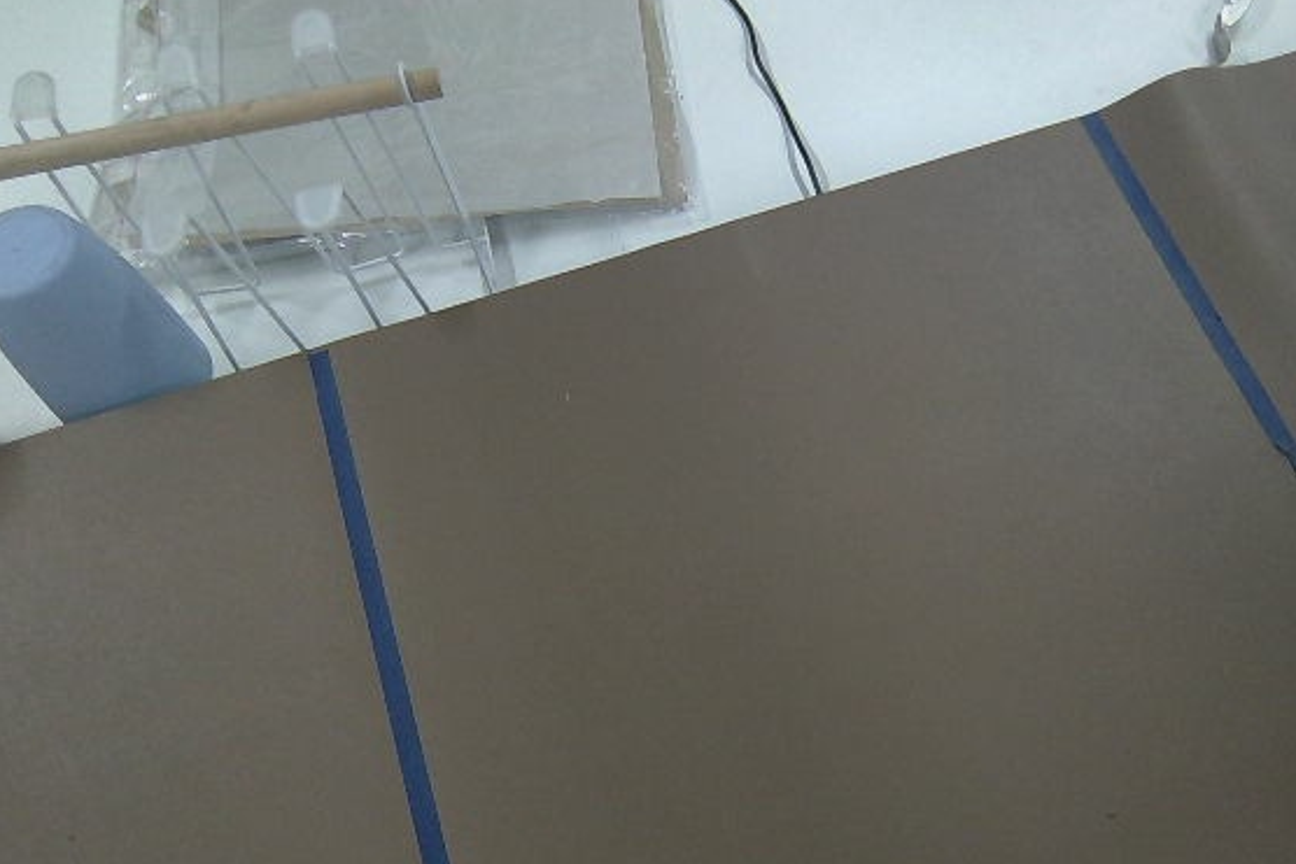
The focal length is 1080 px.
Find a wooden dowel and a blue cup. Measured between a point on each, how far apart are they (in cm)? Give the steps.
Wooden dowel: pixel (201, 124), depth: about 47.6 cm
Blue cup: pixel (85, 315), depth: about 48.5 cm
Gap across the image: about 10.0 cm
Depth gap = 48.5 - 47.6 = 0.9 cm
Total distance = sqrt(gap across the image^2 + depth gap^2) = sqrt(10.0^2 + 0.9^2) = 10.0 cm
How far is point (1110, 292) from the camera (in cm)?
51.5
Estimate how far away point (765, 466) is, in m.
0.49
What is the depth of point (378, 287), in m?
0.63
